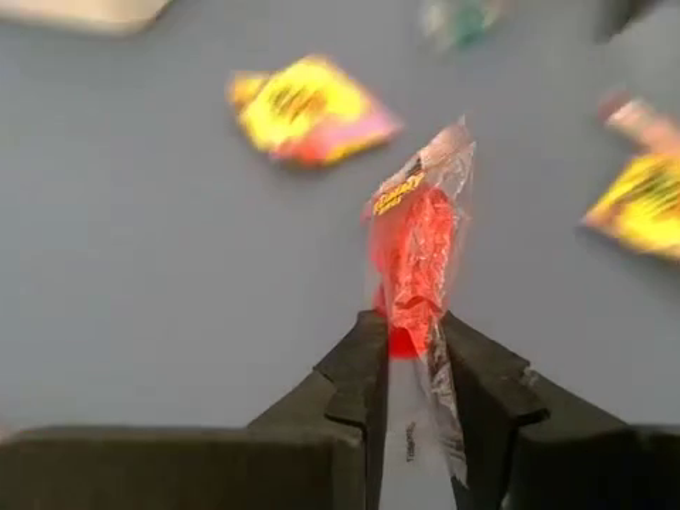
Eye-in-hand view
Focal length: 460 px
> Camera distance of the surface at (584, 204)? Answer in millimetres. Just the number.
238
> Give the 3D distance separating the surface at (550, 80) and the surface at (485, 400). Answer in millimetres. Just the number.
304
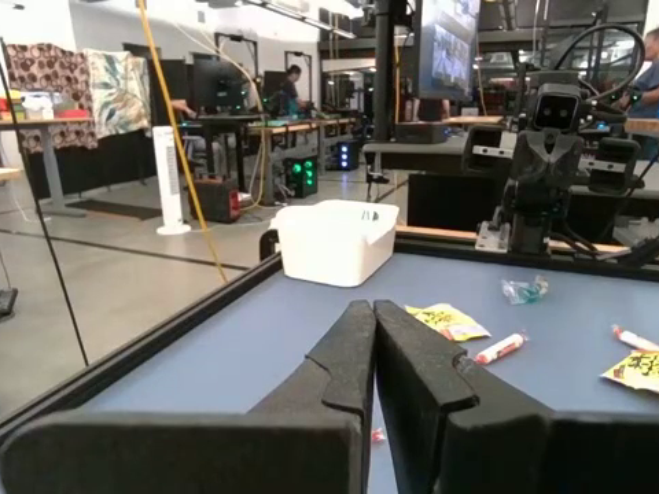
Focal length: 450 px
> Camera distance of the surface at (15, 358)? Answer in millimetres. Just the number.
2020
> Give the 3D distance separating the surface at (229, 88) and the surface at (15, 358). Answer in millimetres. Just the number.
3304
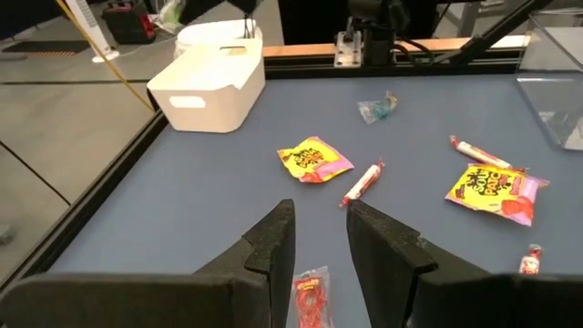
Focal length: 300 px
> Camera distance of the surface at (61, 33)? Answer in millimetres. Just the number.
4251
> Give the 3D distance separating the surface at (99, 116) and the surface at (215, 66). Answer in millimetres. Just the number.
2309
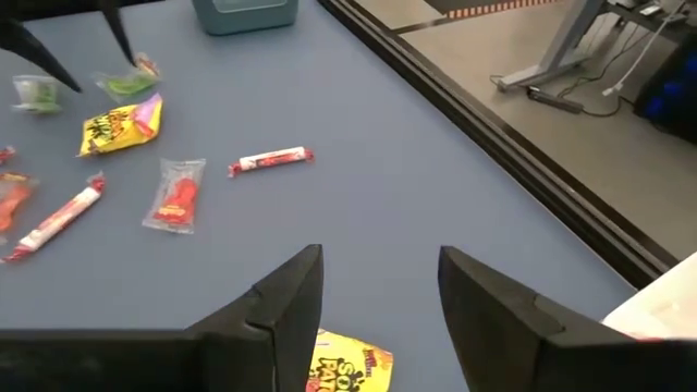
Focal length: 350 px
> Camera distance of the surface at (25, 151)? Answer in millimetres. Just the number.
328
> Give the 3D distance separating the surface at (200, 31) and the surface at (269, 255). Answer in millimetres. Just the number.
365
